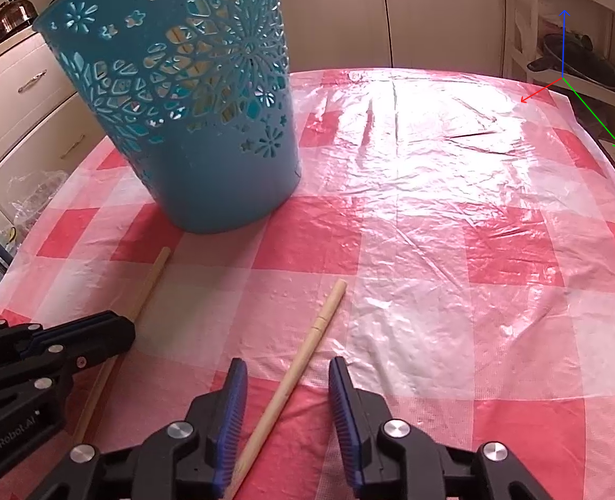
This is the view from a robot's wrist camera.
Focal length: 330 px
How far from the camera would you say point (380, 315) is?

~141 mm

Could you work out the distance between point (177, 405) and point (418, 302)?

~118 mm

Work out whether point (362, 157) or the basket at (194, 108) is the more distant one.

Point (362, 157)

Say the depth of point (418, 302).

~141 mm

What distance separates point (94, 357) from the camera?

~118 mm

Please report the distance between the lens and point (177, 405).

~125 mm

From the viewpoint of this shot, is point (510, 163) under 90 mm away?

Nope

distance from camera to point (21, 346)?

~105 mm

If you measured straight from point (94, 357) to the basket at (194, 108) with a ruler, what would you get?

~119 mm

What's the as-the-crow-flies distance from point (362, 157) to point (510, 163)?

~108 mm

